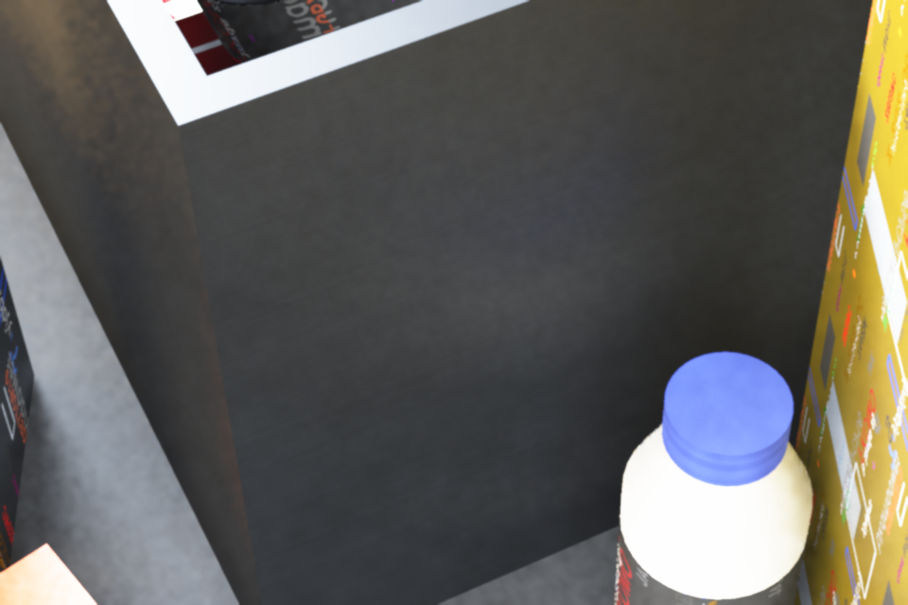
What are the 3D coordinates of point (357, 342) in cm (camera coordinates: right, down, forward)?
(-2.3, 0.9, 50.8)

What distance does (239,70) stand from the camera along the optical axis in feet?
1.441

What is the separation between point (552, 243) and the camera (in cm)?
51.5

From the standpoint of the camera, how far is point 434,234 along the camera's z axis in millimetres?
492

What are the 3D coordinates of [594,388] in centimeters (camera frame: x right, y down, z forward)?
(3.7, 2.3, 57.0)

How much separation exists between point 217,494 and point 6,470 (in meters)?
0.082

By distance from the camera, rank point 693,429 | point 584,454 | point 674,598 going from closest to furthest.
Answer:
point 693,429, point 674,598, point 584,454

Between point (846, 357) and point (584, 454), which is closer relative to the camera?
point (846, 357)

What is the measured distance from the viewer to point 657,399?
0.588m

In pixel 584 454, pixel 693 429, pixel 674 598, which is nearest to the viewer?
pixel 693 429

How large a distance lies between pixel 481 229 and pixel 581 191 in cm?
2.6

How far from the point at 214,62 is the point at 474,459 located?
0.154 metres

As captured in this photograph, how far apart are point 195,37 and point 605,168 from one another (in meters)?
0.180

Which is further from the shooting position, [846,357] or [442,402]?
[442,402]

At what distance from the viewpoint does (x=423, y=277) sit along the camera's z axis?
502 millimetres

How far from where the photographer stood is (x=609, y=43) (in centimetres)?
47.2

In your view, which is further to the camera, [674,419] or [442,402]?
[442,402]

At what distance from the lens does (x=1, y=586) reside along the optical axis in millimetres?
586

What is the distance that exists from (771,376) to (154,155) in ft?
0.505

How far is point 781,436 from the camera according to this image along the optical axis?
50.0 cm

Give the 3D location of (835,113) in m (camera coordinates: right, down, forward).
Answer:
(0.094, -0.046, 0.530)

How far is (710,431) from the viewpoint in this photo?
50.1 cm

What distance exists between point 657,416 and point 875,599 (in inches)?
4.56
